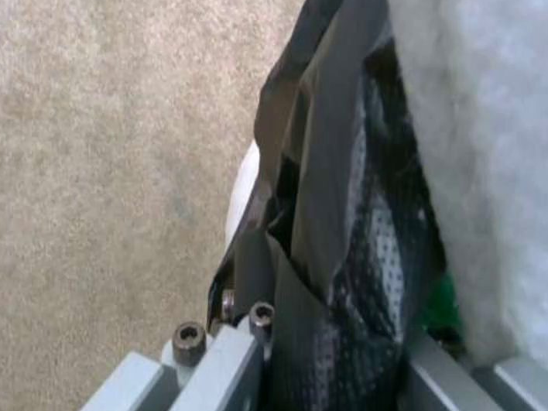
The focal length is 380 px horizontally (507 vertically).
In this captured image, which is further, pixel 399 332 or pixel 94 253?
pixel 94 253

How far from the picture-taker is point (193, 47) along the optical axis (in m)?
0.502

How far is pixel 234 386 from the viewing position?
71 mm

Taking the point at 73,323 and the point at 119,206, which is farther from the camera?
the point at 119,206

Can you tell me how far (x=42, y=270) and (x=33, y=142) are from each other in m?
0.104

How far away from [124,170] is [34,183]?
0.087 meters

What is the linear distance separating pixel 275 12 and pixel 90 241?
1.269 ft

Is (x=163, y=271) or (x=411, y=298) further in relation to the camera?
(x=163, y=271)

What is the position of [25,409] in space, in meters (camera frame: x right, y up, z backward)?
(-0.212, -0.131, -0.305)

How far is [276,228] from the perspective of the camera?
4.43 inches

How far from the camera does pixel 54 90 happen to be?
402 mm

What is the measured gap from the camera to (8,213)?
34.6 cm

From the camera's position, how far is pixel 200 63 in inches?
19.64

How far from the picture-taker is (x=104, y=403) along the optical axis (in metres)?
0.065

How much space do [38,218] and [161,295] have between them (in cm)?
13.1

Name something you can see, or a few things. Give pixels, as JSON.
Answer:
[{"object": "close white slipper", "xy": [525, 179]}]

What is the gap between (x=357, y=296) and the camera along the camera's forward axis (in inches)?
2.83

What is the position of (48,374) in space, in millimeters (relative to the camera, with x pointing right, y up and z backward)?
(-201, -112, -320)
